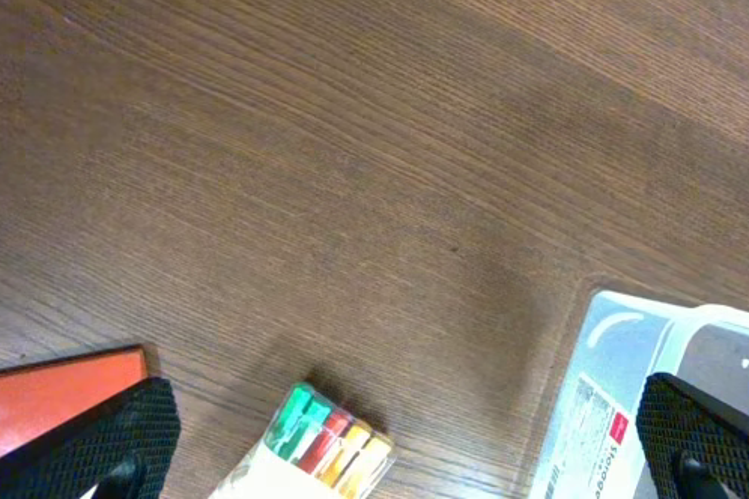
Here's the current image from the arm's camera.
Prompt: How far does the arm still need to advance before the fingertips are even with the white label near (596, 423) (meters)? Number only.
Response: 0.103

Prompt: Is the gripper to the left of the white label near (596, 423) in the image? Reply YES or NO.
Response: YES.

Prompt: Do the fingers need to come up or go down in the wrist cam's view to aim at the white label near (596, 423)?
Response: down

